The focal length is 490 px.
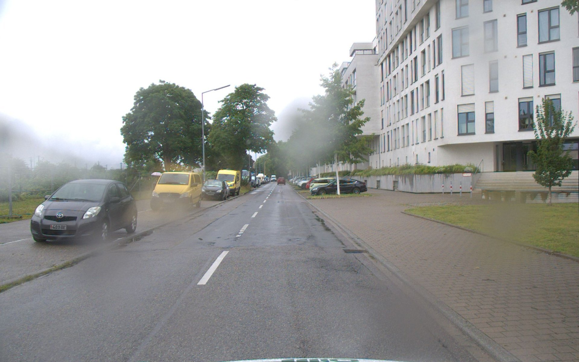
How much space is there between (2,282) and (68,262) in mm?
2034

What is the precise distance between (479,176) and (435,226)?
77.3 feet

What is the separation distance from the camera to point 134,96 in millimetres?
74493

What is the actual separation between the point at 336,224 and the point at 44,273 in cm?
925

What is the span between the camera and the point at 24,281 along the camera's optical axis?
773 centimetres

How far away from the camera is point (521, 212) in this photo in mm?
16431

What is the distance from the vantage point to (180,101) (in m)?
74.1

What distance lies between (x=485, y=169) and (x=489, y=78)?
22.5 feet

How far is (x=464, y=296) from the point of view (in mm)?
5906

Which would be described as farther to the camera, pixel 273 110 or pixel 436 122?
pixel 273 110

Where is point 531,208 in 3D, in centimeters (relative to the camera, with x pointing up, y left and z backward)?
(-104, -834, -1716)

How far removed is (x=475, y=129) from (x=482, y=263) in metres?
32.0

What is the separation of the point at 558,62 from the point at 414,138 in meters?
16.2

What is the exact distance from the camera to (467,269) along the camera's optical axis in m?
7.51

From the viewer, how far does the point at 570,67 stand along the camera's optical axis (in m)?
33.5

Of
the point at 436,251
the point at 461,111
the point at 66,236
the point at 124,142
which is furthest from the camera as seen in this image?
the point at 124,142

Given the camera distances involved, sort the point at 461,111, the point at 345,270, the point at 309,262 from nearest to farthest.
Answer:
1. the point at 345,270
2. the point at 309,262
3. the point at 461,111

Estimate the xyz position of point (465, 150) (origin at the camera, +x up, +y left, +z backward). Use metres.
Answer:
(2.12, -13.86, -39.51)

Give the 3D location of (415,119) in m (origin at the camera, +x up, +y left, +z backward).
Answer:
(5.47, -11.98, -48.07)

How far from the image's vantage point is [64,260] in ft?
30.8

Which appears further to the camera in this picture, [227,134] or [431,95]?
[227,134]

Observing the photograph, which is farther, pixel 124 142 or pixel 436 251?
pixel 124 142

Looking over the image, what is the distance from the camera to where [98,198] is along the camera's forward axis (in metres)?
12.1
